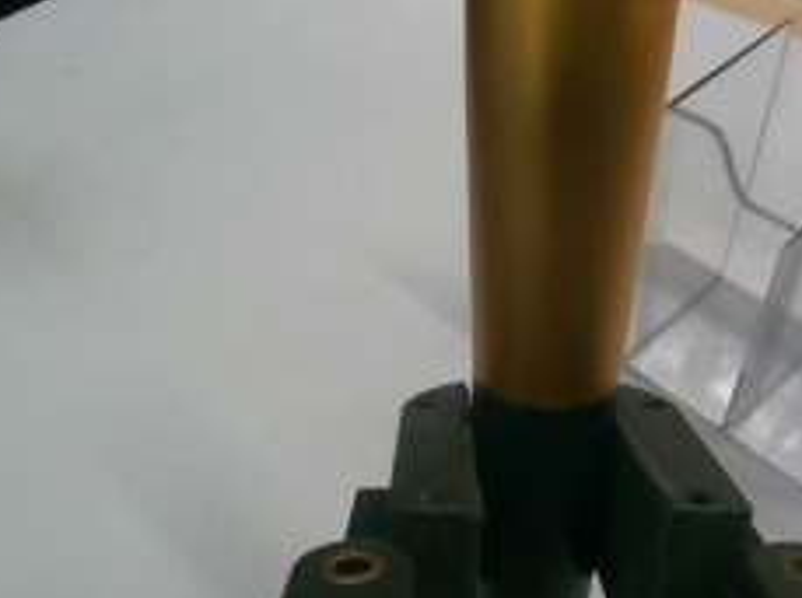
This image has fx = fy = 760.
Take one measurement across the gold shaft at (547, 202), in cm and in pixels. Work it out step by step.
True size ≈ 1.7 cm
Opposite edges: (471, 202), (646, 202)
Size in the image = 646 - 471 = 175 px
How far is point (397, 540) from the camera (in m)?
0.075
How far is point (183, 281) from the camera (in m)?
0.304
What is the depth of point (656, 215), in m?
0.198
